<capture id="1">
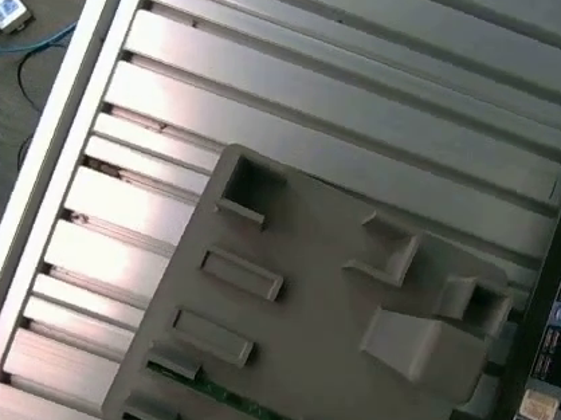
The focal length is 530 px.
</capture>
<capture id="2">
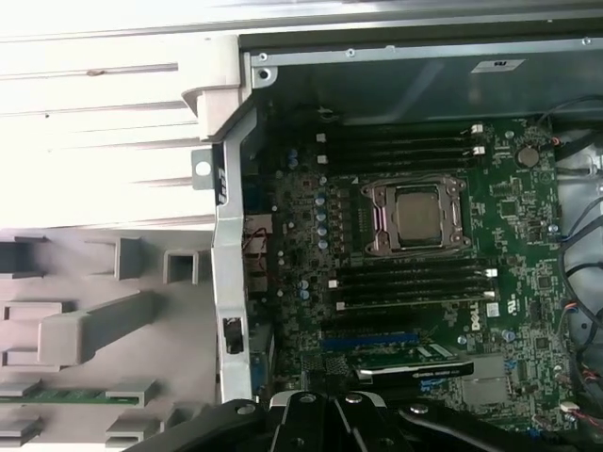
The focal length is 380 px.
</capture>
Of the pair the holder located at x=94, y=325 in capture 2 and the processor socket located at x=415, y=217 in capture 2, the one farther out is the processor socket.
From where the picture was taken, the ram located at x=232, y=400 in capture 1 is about 0.336 metres away.
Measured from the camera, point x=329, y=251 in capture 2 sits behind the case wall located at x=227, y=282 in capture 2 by 0.152 metres.
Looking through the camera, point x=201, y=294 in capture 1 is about 0.354 metres away.
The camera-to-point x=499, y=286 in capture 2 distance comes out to 0.360 metres.
